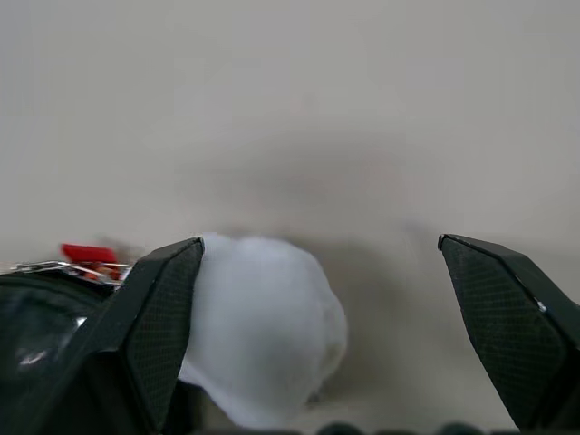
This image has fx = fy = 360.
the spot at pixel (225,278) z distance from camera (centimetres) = 9
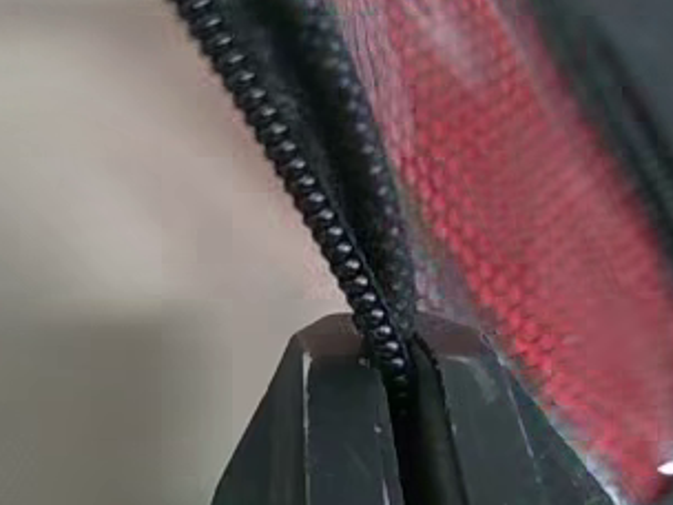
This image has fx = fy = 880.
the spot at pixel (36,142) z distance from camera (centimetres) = 13
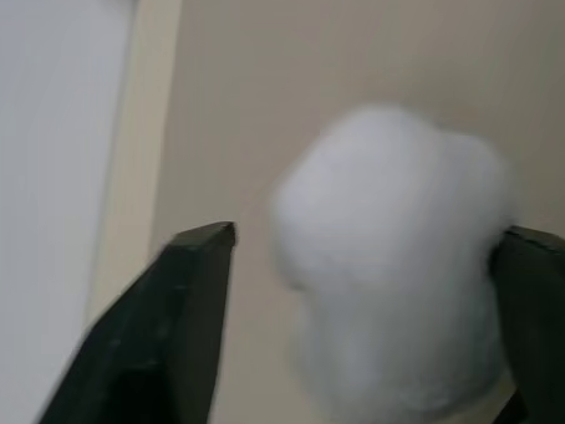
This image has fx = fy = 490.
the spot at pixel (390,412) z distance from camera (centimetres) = 9
